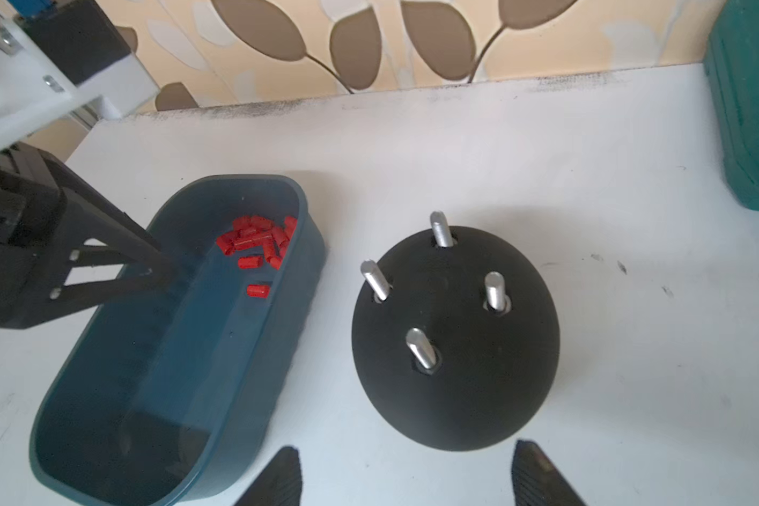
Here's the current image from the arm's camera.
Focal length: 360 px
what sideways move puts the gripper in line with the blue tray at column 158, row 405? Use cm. Just about 21.7 cm left.
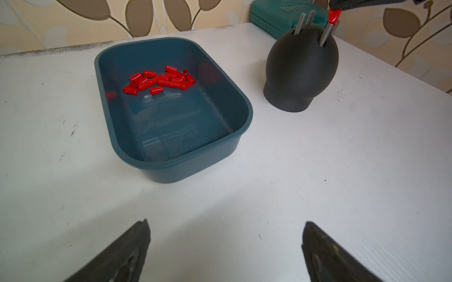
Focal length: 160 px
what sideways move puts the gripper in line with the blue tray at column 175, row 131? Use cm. Just about 8.1 cm left.
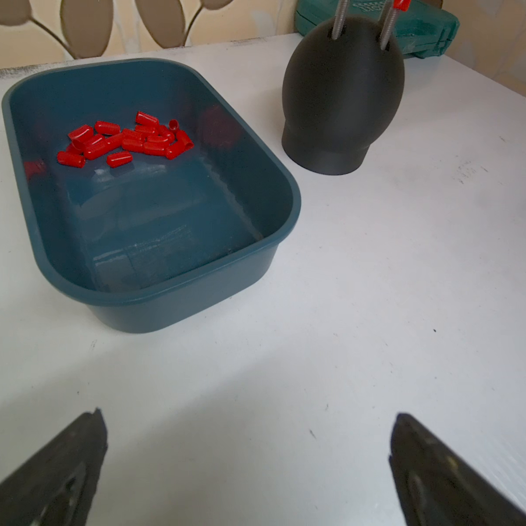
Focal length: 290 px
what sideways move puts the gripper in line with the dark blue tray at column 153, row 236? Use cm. Just about 8.0 cm left.
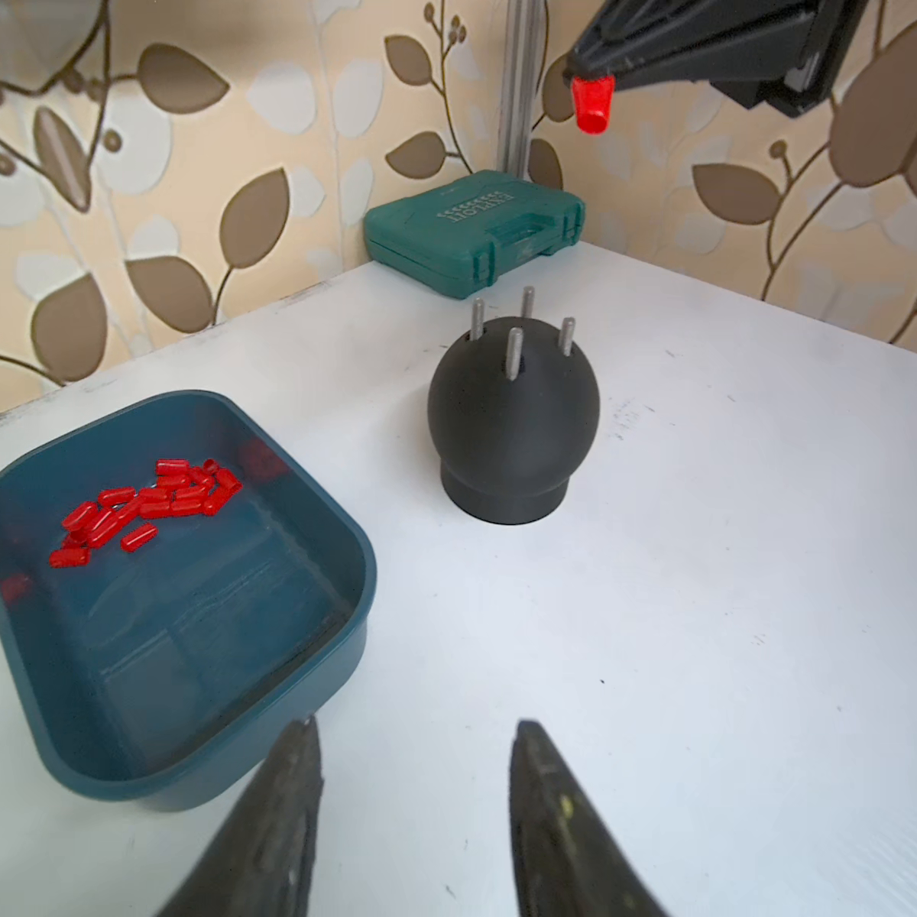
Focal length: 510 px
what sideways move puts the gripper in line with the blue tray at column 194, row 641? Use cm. Just about 13.3 cm left.
